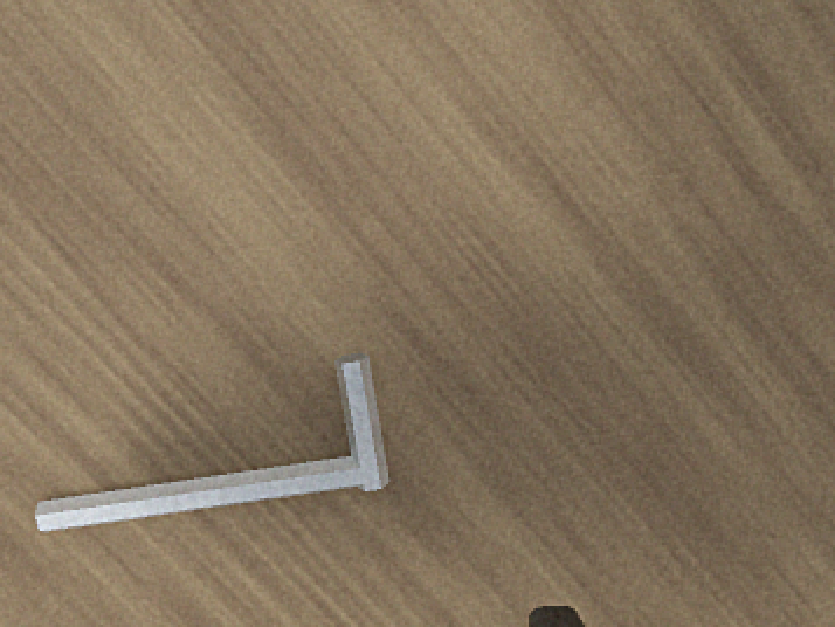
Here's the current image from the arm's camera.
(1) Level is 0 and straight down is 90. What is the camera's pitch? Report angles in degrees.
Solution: 75
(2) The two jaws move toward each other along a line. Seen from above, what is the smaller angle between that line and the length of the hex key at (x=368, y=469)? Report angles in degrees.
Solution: 8
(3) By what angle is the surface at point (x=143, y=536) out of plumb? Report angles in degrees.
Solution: 90
